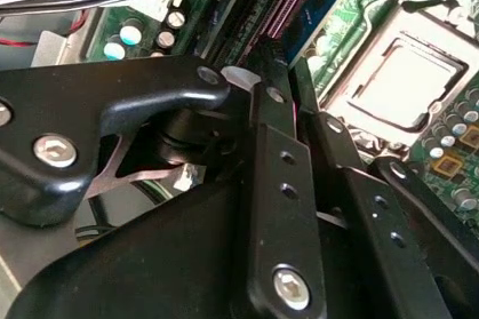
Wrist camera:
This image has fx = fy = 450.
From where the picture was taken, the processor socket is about 18.1 cm away.
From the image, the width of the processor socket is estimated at 5.4 cm.
